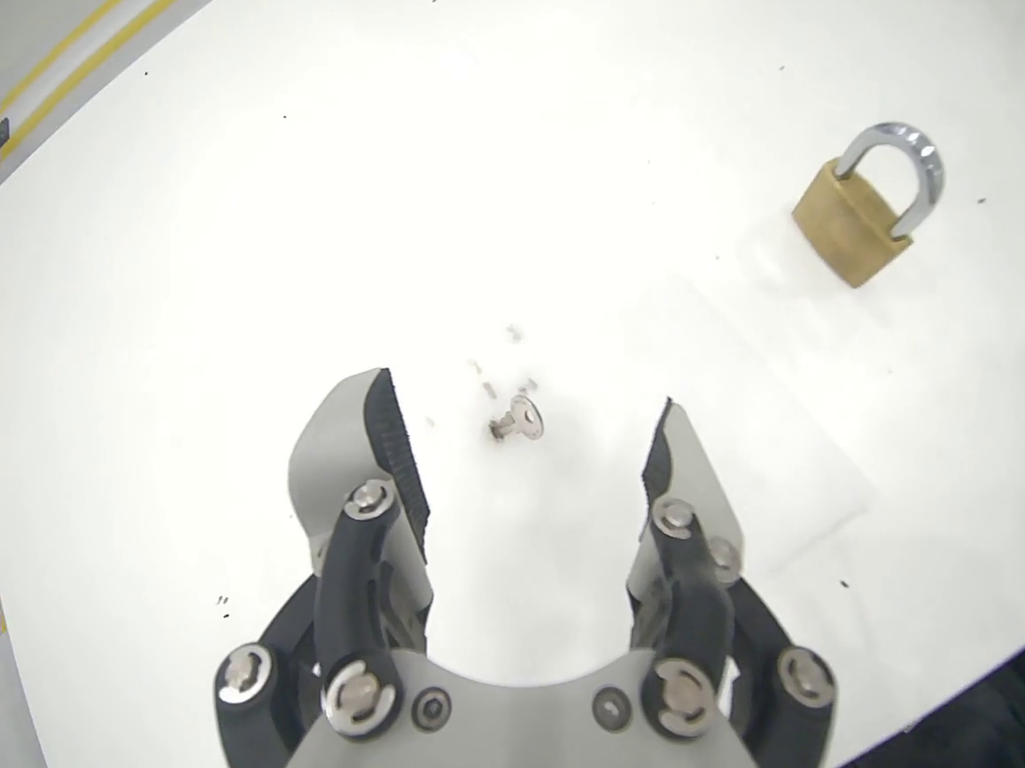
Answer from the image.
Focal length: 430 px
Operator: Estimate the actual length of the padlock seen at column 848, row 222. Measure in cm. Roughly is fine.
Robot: 6 centimeters
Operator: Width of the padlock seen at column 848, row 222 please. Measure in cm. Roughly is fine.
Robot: 4 centimeters
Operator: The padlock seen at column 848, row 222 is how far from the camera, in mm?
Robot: 164 millimeters
